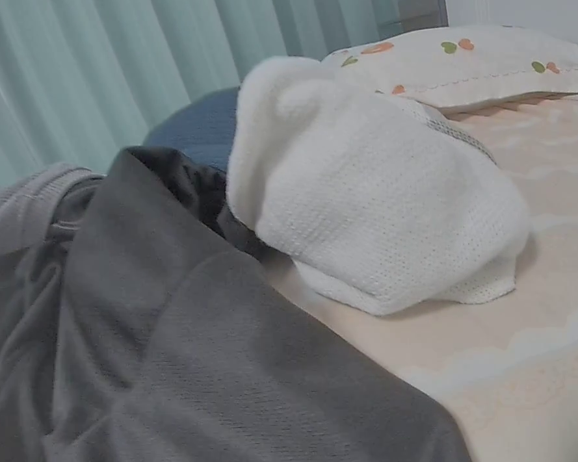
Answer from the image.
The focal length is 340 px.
Find the real distance, not the image one, between the spot at [58, 256] and the spot at [480, 442]. Use inches. No need to be exact.

11

Can you tell how far the spot at [480, 442] is from the camera in inches? No need to be exact.

3

How far into the scene is the spot at [58, 256], counting from the camera in inches? No need to be exact.

9

